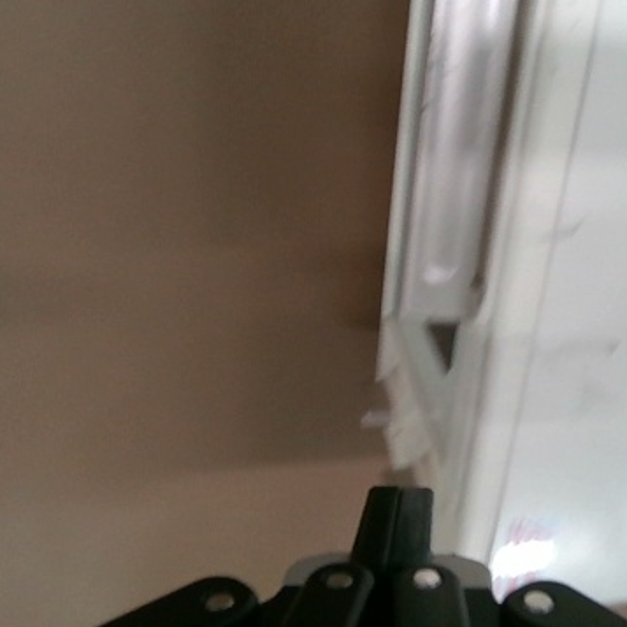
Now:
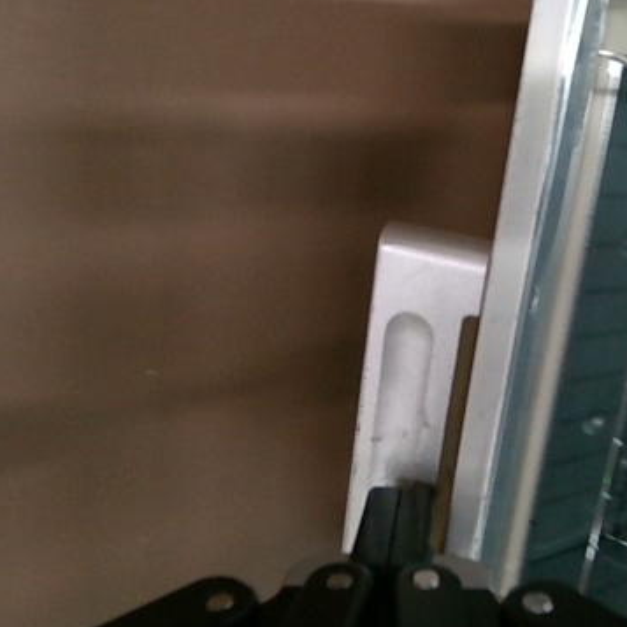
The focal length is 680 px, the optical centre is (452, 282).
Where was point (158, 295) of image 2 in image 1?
out of view
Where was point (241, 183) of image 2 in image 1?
out of view
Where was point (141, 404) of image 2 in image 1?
[98, 74]
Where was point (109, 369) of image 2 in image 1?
[72, 40]
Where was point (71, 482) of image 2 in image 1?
[53, 124]
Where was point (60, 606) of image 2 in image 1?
[56, 220]
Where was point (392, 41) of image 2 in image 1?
out of view
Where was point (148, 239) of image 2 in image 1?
out of view
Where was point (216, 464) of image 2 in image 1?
[162, 137]
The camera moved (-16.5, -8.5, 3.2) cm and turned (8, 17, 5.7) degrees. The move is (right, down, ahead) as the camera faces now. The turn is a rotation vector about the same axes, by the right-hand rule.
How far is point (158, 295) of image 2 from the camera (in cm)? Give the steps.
Same point in image 1: out of view, so can't triangulate
Estimated depth ≈ 24.3 cm
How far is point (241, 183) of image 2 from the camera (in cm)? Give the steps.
Same point in image 1: out of view, so can't triangulate
Estimated depth ≈ 24.9 cm
